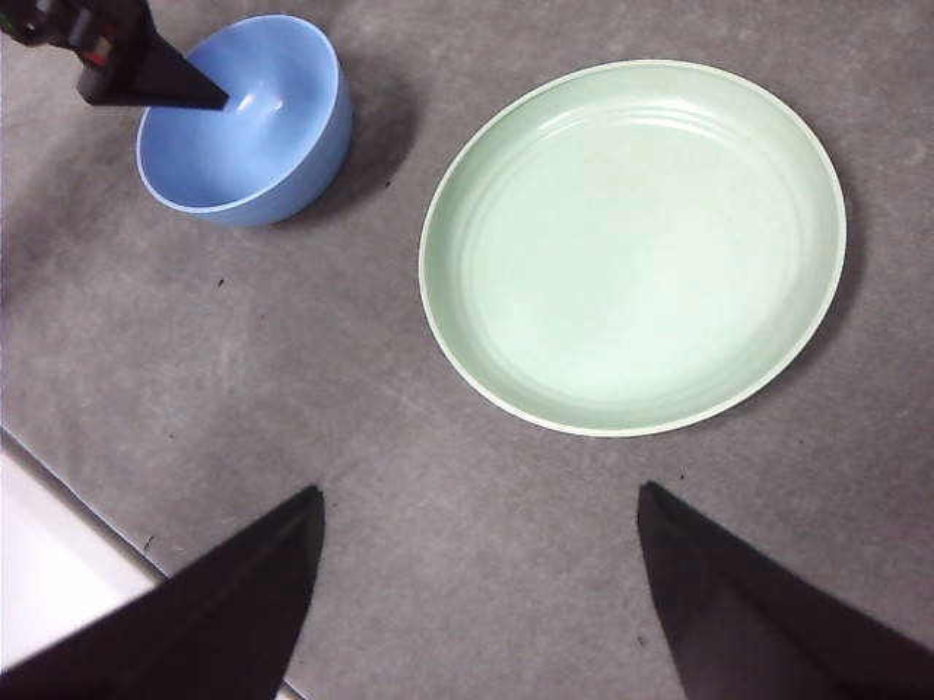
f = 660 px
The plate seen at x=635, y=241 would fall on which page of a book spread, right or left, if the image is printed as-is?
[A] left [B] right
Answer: B
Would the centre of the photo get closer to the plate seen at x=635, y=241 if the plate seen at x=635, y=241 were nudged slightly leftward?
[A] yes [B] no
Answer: A
